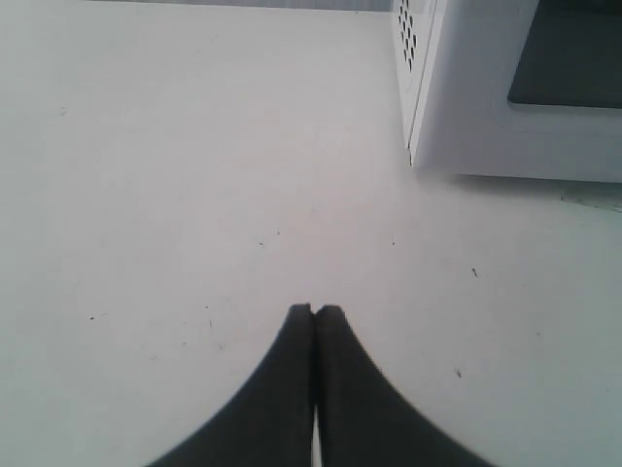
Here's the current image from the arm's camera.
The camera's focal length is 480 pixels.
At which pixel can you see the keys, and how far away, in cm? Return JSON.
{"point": null, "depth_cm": null}
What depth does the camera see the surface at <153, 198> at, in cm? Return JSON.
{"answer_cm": 36.5}
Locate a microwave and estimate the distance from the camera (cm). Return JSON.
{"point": [466, 108], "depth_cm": 32.6}
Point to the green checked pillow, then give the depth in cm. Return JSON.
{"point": null, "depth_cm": null}
